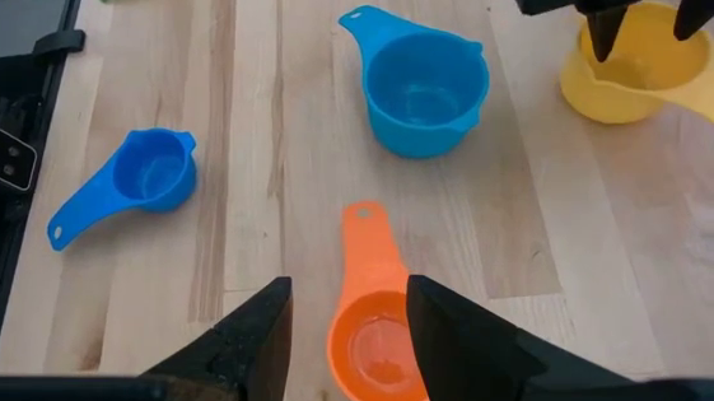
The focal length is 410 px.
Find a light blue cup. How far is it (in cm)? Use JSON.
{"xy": [427, 79], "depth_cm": 32.1}
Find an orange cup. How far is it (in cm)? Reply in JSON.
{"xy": [371, 351], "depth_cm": 26.7}
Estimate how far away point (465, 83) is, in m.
0.297
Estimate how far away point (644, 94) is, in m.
0.263
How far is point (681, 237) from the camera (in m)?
0.269
